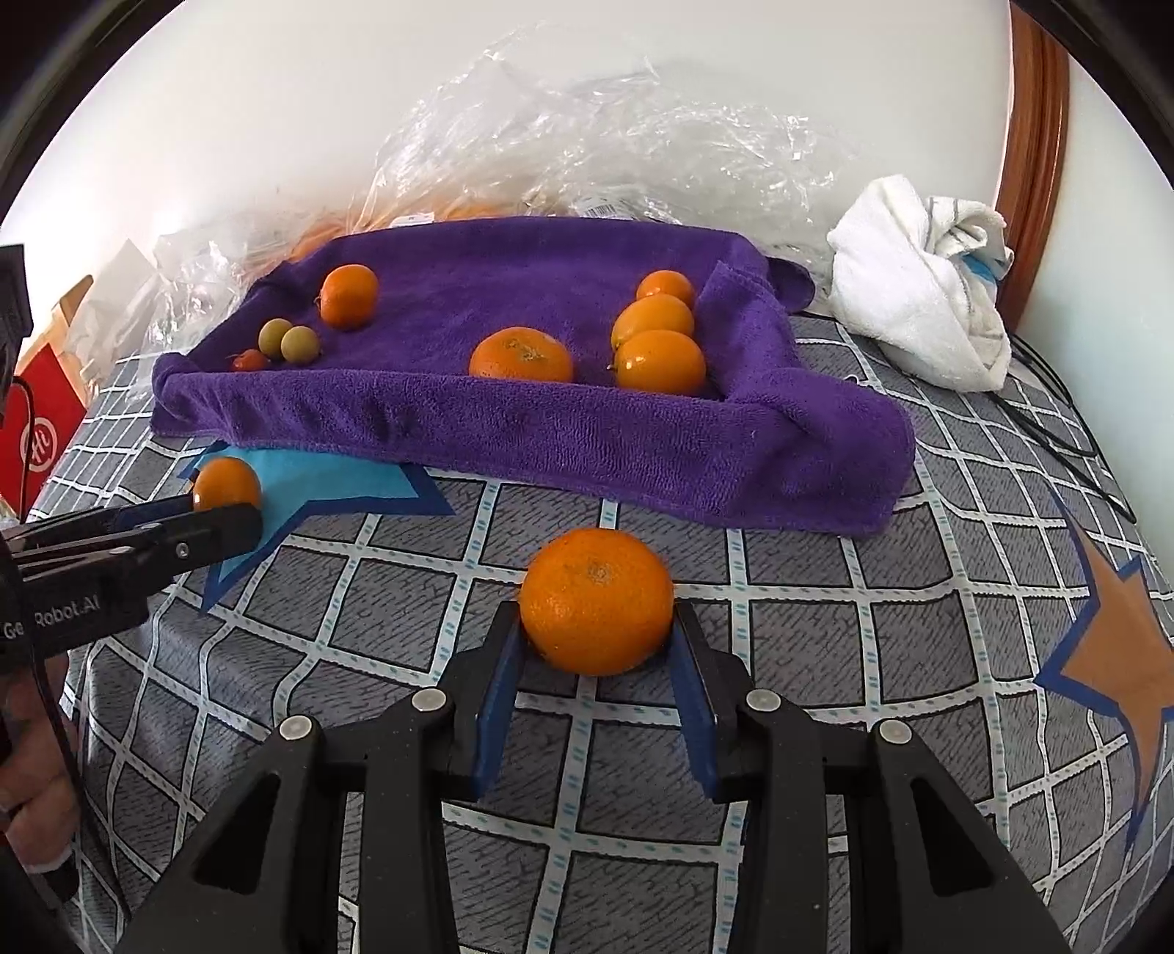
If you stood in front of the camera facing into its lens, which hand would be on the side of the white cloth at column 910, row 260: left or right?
left
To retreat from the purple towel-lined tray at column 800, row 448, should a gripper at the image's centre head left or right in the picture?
left
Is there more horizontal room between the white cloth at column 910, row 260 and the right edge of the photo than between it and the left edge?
no
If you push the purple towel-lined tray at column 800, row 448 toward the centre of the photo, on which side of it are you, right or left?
right
